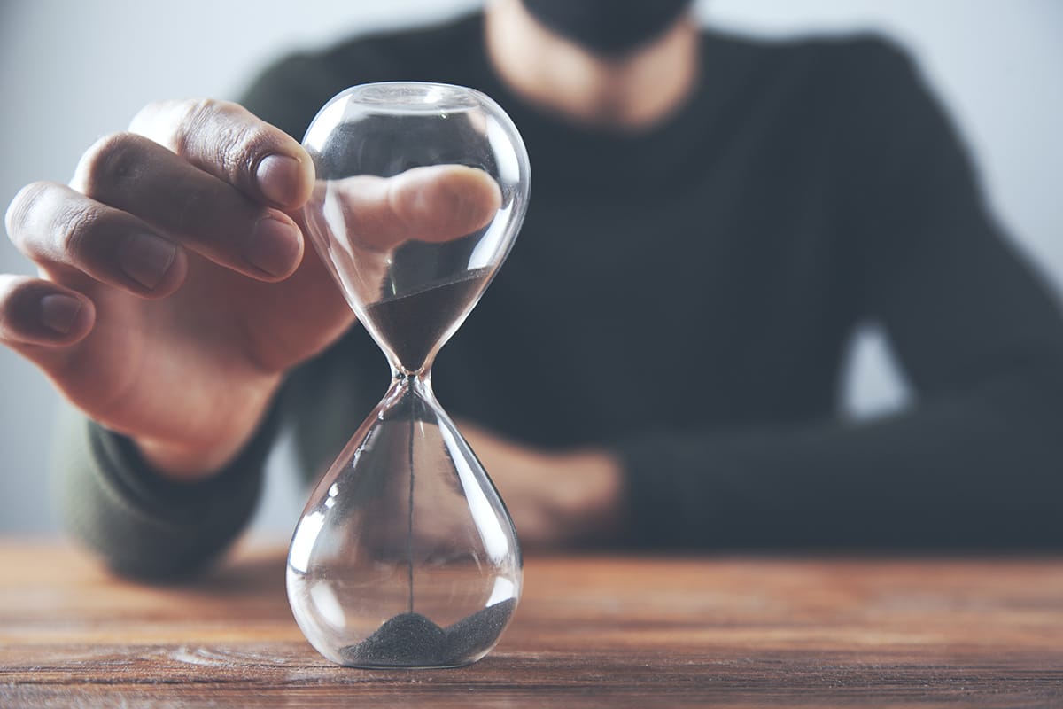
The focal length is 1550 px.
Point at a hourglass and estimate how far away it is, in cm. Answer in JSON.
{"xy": [406, 457], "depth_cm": 40.3}
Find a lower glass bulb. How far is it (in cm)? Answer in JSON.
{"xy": [404, 544], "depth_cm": 39.4}
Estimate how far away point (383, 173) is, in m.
0.39
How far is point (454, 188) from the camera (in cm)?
39.3
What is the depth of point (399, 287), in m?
0.40
